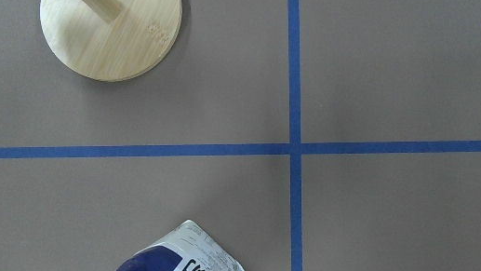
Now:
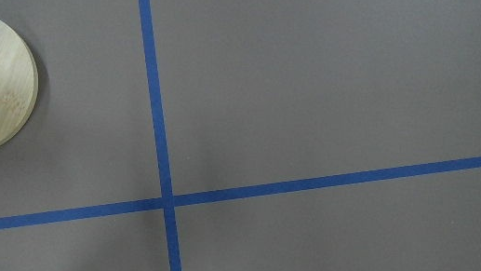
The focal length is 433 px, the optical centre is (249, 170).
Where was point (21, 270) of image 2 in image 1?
[148, 198]
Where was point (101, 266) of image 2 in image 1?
[224, 204]
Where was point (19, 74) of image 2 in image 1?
[165, 6]
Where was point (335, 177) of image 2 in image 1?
[473, 142]
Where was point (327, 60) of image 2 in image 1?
[480, 17]
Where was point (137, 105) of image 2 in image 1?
[275, 48]
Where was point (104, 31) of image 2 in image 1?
out of view
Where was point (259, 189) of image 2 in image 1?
[390, 146]
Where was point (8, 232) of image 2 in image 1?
[140, 160]
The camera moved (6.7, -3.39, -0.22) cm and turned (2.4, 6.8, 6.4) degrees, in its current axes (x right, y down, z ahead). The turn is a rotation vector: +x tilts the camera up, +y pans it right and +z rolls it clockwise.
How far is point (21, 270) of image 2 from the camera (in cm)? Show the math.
In image 1: (148, 198)
Lens distortion: small
With the camera's turn undone = (148, 198) rotated by (-2.4, -6.8, -6.4) degrees = (97, 232)
Parallax in x = 97 - 21 = 76 px
Pixels from centre = 97 - 249 = -152 px
Depth = (focal length * move right - pixels from centre * move ahead) / parallax = (433 * 6.7 - (-152) * (-0.22)) / 76 = (2901.1 - 33.44) / 76 = 2867.66 / 76 = 37.7 cm
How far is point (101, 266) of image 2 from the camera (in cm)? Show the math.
In image 1: (224, 204)
Lens distortion: small
With the camera's turn undone = (224, 204) rotated by (-2.4, -6.8, -6.4) degrees = (177, 228)
Parallax in x = 177 - 101 = 76 px
Pixels from centre = 177 - 249 = -72 px
Depth = (focal length * move right - pixels from centre * move ahead) / parallax = (433 * 6.7 - (-72) * (-0.22)) / 76 = (2901.1 - 15.84) / 76 = 2885.26 / 76 = 38.0 cm
